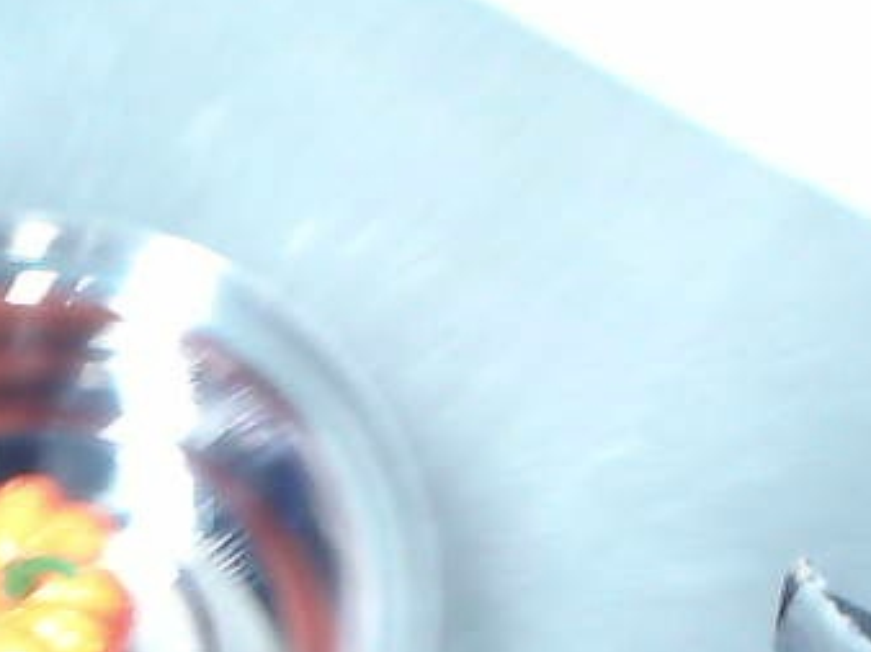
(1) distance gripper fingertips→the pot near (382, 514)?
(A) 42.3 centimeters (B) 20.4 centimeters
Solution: (B) 20.4 centimeters
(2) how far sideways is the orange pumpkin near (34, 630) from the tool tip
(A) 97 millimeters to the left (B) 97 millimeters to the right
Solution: (A) 97 millimeters to the left
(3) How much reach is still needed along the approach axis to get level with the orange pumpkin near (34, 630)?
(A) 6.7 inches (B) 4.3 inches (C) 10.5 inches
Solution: (A) 6.7 inches
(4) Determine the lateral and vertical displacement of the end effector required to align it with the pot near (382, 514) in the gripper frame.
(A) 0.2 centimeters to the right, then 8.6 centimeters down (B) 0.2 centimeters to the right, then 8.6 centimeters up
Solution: (A) 0.2 centimeters to the right, then 8.6 centimeters down
